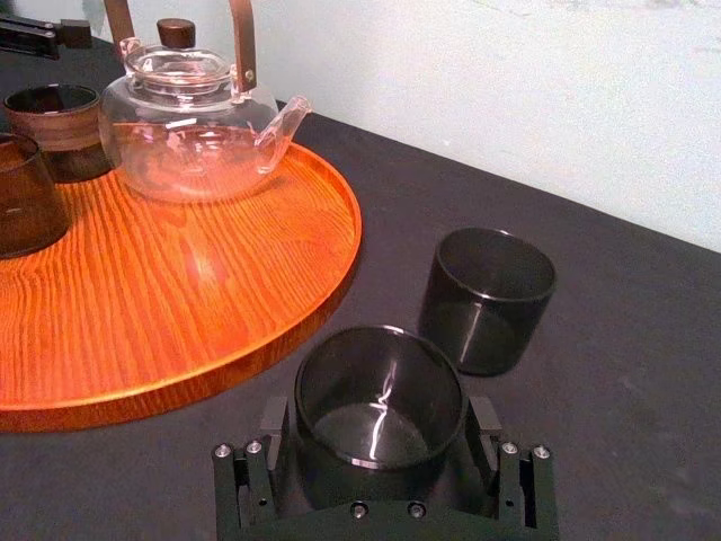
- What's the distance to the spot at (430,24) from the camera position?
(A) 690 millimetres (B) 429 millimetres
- (B) 429 millimetres
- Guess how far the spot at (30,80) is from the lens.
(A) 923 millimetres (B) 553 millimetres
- (B) 553 millimetres
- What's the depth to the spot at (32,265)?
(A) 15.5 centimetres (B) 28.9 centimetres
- (B) 28.9 centimetres
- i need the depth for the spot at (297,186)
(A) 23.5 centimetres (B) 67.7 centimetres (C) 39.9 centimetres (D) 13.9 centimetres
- (C) 39.9 centimetres
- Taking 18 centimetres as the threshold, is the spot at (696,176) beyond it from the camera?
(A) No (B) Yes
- (B) Yes
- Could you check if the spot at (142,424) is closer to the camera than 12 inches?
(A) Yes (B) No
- (A) Yes
